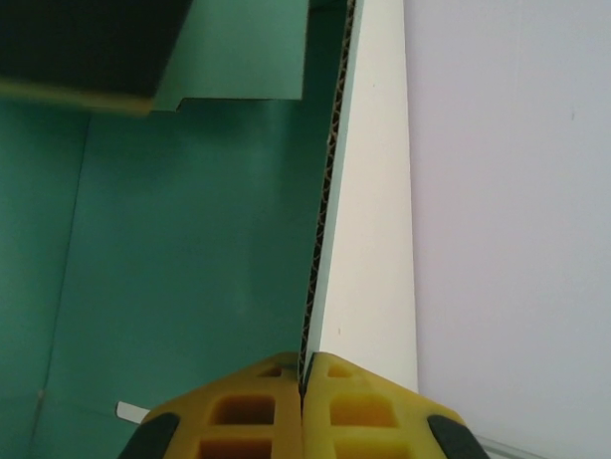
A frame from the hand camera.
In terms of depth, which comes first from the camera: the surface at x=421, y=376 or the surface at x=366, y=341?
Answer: the surface at x=366, y=341
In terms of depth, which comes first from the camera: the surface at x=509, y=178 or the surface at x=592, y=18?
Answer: the surface at x=592, y=18
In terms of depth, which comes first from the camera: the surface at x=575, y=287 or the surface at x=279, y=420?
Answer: the surface at x=279, y=420
